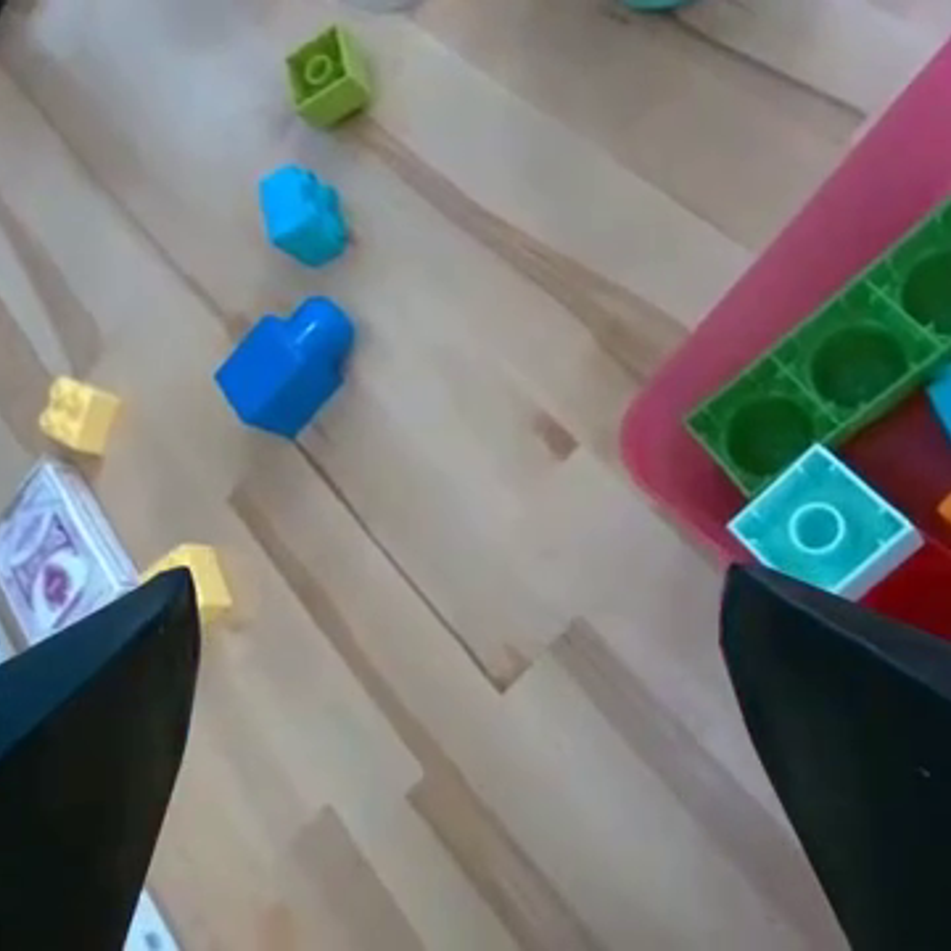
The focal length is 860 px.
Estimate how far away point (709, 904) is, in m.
0.270
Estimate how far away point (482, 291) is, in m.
0.349
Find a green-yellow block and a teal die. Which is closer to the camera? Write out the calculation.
Green-yellow block: pixel (328, 64), depth ≈ 38.6 cm
Teal die: pixel (820, 529), depth ≈ 21.8 cm
Depths: 21.8 < 38.6
Closer to the camera: teal die
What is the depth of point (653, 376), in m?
0.302
